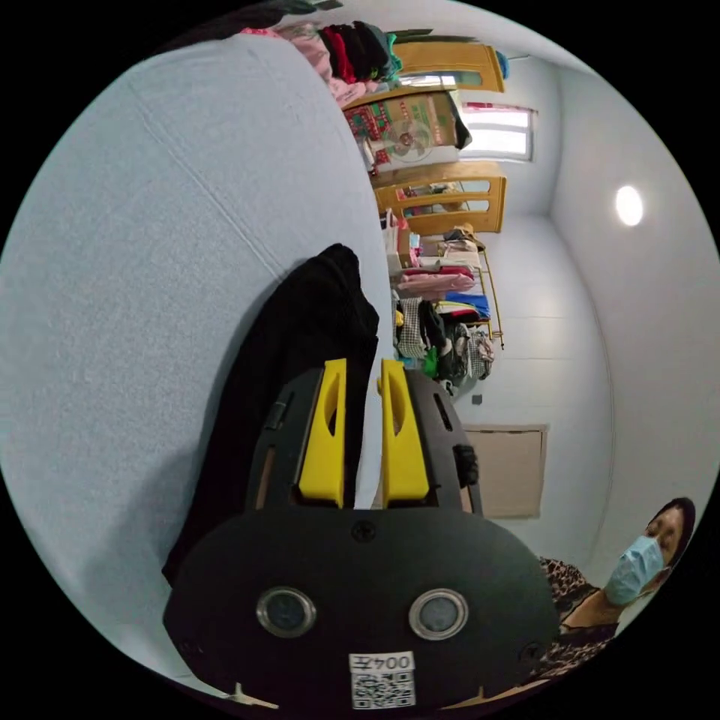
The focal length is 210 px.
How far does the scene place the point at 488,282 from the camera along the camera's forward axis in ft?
7.450

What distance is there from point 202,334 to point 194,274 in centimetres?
5.2

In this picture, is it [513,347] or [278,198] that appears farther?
[513,347]

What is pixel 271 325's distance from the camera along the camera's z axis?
0.663ft

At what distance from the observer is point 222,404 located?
0.546 ft

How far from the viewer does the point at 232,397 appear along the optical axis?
0.170m

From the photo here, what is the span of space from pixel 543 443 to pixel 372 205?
249.8 centimetres

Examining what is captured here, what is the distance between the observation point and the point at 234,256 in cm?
17.2

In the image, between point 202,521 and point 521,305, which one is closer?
point 202,521

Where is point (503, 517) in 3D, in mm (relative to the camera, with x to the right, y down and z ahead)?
(1470, 1556, 1579)

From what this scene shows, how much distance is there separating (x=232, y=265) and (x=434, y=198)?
10.551ft

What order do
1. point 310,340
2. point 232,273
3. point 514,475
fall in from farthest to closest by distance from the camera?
point 514,475, point 310,340, point 232,273

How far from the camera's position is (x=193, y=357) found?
0.144 meters

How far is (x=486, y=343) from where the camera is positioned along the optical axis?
1.779 meters

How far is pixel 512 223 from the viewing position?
2359 millimetres

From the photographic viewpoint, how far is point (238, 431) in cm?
16.9

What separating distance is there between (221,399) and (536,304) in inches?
120.35

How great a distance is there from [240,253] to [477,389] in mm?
2376

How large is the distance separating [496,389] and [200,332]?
8.050 ft

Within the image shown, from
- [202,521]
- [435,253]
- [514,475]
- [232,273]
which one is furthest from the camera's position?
[435,253]

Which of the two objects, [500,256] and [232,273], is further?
[500,256]

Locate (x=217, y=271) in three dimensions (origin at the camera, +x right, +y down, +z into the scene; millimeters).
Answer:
(-133, -89, 157)

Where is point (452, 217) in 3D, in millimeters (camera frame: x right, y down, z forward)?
(1291, -2134, 2428)
